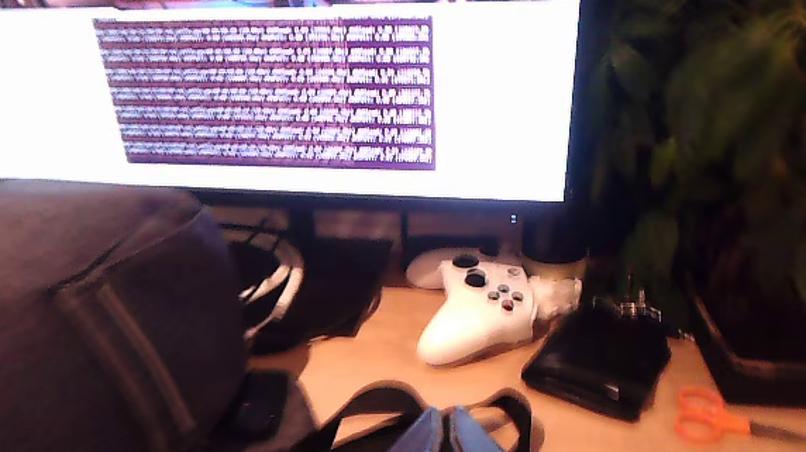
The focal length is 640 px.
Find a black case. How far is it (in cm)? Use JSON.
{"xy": [599, 361], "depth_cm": 51.5}
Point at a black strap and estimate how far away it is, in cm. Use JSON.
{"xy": [383, 425], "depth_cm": 46.1}
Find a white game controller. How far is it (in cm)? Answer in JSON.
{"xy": [474, 311], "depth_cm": 54.1}
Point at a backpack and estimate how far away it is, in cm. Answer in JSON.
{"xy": [86, 376], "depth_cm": 34.1}
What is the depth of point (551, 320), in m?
0.579
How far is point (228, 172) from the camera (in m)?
0.537
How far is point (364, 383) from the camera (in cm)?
51.9
